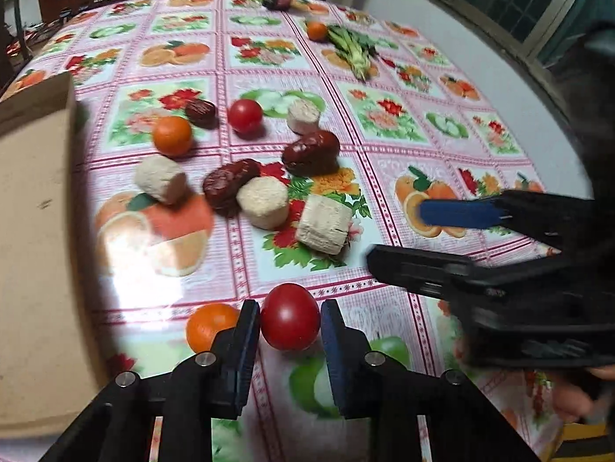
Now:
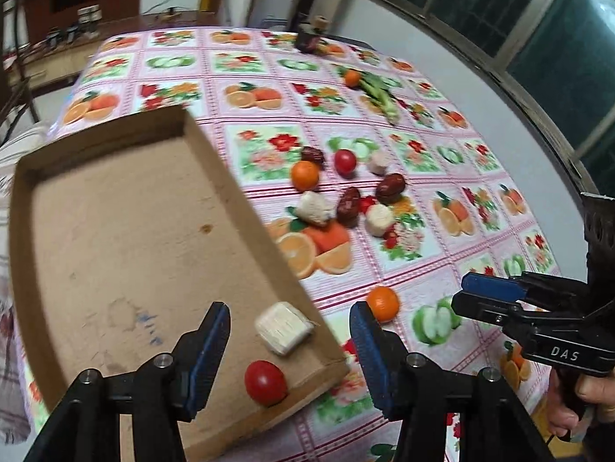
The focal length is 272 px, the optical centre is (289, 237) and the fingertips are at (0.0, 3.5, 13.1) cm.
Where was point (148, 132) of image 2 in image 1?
[37, 107]
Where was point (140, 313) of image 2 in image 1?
out of view
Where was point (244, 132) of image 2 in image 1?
[136, 92]
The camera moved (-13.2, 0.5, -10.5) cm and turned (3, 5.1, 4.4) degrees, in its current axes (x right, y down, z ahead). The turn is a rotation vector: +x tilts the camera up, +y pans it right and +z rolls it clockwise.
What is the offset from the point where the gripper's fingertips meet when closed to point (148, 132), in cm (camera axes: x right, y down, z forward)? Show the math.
Match in image 1: (37, 107)
Lens distortion: too large to triangulate
Depth ≈ 25.8 cm
Right of the camera ≈ -15.7 cm
Down from the camera ≈ -11.7 cm
From the fingertips = (right, down, depth) - fingertips = (-15.7, -11.7, 25.8) - (0.0, 3.5, 13.1) = (-15.7, -15.2, 12.7) cm
If I closed now, would that point be between the fingertips? no
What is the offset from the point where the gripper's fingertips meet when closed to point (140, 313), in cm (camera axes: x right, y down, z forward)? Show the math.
Match in image 1: out of view, so can't triangulate
Depth ≈ 18.0 cm
Right of the camera ≈ -11.5 cm
Down from the camera ≈ 5.8 cm
From the fingertips = (right, down, depth) - fingertips = (-11.5, 5.8, 18.0) - (0.0, 3.5, 13.1) = (-11.5, 2.3, 4.9) cm
If I closed now, would that point be between the fingertips? no
